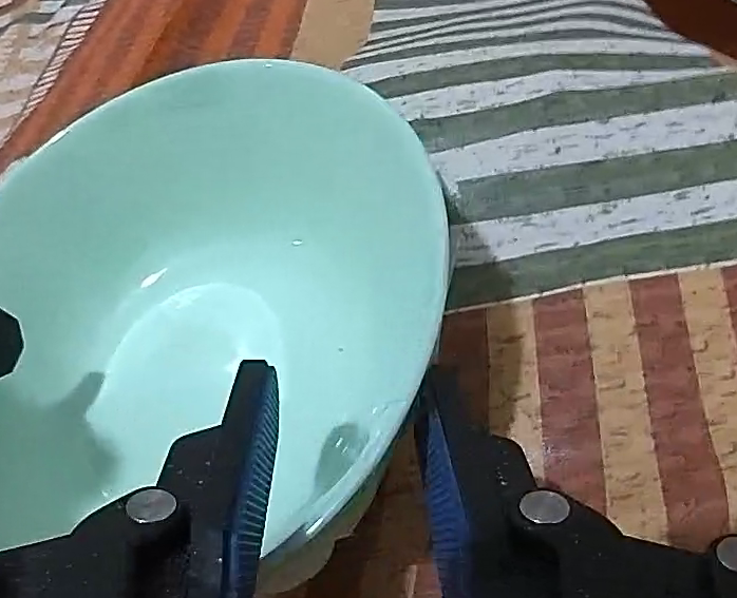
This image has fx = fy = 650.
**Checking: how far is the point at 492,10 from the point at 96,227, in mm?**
231mm

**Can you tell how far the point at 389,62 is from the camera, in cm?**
25.2cm

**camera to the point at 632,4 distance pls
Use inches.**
11.4in

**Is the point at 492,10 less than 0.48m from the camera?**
yes

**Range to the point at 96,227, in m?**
0.180m

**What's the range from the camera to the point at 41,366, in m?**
0.168m

